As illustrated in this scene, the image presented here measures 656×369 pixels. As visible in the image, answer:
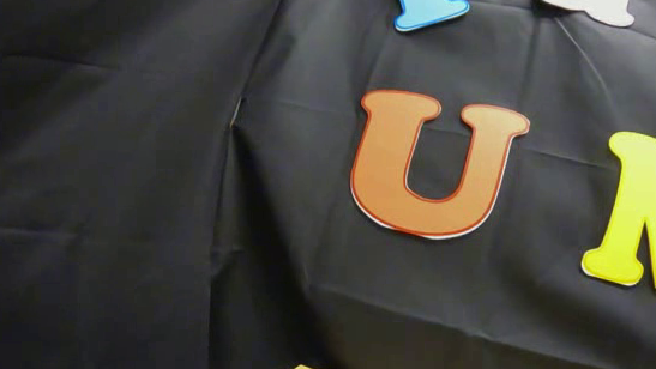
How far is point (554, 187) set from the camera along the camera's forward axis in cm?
53.0

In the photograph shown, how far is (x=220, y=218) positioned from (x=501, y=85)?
58.1 centimetres

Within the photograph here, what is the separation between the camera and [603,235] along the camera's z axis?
468 mm

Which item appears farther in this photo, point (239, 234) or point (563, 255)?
point (239, 234)

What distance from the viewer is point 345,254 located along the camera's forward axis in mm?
646

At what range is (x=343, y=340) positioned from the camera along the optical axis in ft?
1.999

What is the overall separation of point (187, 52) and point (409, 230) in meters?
0.562

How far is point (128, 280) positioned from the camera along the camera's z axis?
0.592 m

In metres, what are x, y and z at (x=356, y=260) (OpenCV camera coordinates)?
(0.048, 0.146, 0.635)

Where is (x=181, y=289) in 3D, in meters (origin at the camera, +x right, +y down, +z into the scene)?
(-0.280, 0.202, 0.658)

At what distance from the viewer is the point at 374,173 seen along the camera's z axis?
2.213 ft

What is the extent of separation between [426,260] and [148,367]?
561mm

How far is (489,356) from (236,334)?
1.603 ft

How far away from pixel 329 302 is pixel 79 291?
1.457ft

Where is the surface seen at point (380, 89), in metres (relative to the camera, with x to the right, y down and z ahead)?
(0.091, -0.210, 0.711)

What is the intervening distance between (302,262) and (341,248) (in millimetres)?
77

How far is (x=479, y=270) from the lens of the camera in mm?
547

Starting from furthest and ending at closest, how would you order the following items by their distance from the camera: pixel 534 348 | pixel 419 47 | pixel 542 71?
pixel 419 47
pixel 542 71
pixel 534 348

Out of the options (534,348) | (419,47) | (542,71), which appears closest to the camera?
(534,348)

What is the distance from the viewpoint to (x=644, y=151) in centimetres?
46.0

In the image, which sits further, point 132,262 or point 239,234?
point 239,234

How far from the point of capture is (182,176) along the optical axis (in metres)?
0.675

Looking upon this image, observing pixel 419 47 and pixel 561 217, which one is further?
pixel 419 47
